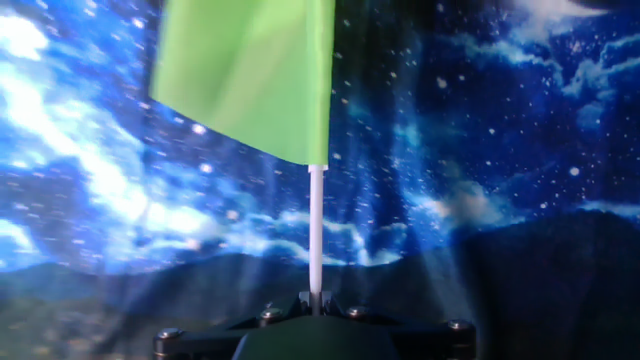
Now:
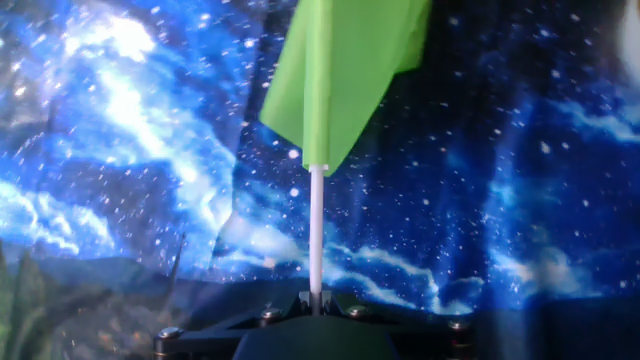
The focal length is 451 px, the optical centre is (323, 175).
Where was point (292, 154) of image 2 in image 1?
[197, 129]
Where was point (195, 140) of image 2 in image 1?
[99, 130]
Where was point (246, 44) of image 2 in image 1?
[135, 25]
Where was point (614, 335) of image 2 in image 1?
[543, 259]
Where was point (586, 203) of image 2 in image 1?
[492, 131]
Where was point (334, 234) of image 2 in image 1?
[252, 204]
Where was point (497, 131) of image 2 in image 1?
[393, 74]
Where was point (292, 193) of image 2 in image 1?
[203, 169]
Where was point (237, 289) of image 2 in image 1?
[166, 277]
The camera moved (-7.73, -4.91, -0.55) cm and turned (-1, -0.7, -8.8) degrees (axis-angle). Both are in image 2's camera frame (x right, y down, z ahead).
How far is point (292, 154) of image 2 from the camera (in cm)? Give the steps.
Same point in image 1: (197, 129)
Lens distortion: small
With the camera's turn undone = (197, 129) rotated by (1, 0.7, 8.8) degrees = (212, 103)
Disparity in x = 212 - 292 = -80 px
Pixels from centre = 212 - 323 = -111 px
Depth = (focal length * move right - pixels from centre * move ahead) / disparity = (451 * (-7.73) - (-111) * (-0.55)) / (-80) = (-3486.23 - 61.05) / (-80) = -3547.28 / (-80) = 44.3 cm
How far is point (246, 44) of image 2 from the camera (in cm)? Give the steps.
Same point in image 1: (135, 25)
Lens distortion: small
With the camera's turn undone = (135, 25) rotated by (1, 0.7, 8.8) degrees = (166, -10)
Disparity in x = 166 - 246 = -80 px
Pixels from centre = 166 - 323 = -157 px
Depth = (focal length * move right - pixels from centre * move ahead) / disparity = (451 * (-7.73) - (-157) * (-0.55)) / (-80) = (-3486.23 - 86.35) / (-80) = -3572.58 / (-80) = 44.7 cm
